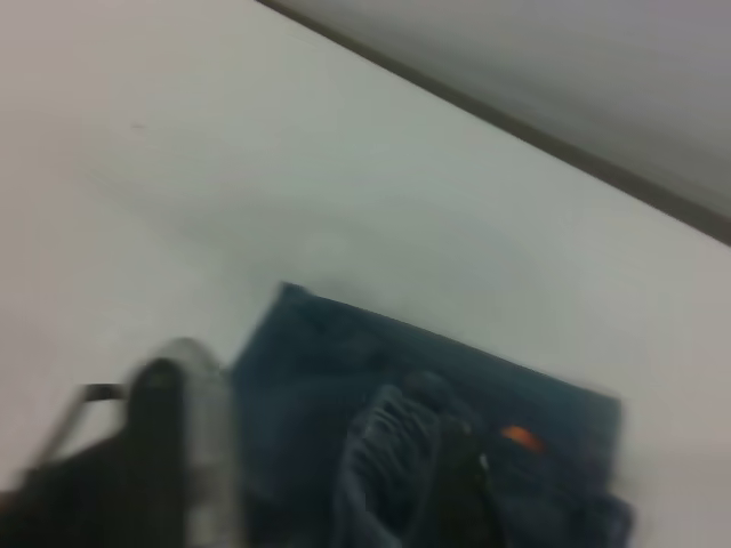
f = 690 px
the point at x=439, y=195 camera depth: 0.504 meters
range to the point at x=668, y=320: 0.438 meters
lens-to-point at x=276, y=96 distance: 0.567 meters
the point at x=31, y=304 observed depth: 0.573 meters
